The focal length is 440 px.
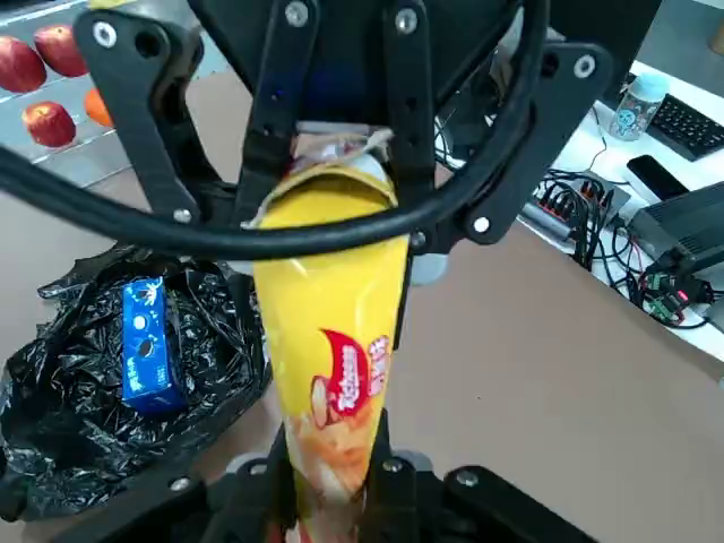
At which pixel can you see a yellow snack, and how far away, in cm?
[334, 306], 8.0 cm

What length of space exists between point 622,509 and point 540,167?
0.55 metres

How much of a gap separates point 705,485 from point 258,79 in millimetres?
670

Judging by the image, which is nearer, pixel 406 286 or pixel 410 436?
pixel 406 286

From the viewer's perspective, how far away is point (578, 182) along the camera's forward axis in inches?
30.67

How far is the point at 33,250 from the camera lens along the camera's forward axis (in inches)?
28.42

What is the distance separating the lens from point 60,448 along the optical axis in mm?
490

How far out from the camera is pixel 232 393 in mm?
511

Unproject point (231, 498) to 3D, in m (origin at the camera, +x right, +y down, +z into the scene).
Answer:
(-0.029, 0.049, 0.095)

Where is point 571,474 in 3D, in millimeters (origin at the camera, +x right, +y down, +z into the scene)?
(251, 243, 525)

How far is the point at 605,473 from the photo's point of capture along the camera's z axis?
1.727 feet

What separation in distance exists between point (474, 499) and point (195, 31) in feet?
0.42

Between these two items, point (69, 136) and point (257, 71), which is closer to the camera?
point (257, 71)

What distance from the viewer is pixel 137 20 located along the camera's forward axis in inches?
4.02

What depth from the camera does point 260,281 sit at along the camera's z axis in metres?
0.08

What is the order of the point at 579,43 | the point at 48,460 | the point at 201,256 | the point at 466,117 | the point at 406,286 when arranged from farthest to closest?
the point at 466,117
the point at 48,460
the point at 406,286
the point at 579,43
the point at 201,256

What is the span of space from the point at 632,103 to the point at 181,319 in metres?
0.94

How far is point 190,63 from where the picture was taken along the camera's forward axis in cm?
11.4
